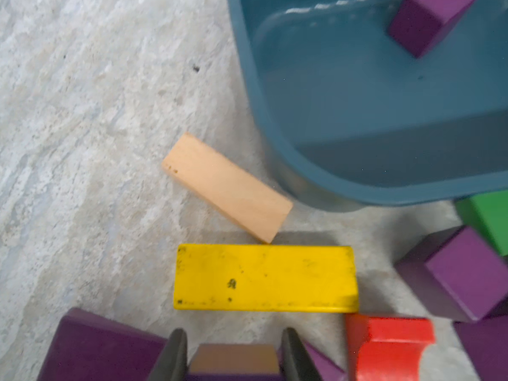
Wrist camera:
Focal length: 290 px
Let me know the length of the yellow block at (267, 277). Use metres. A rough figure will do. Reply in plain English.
Maybe 0.09 meters.
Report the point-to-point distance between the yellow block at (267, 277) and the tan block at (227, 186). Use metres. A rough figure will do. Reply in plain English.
0.05 meters or so.
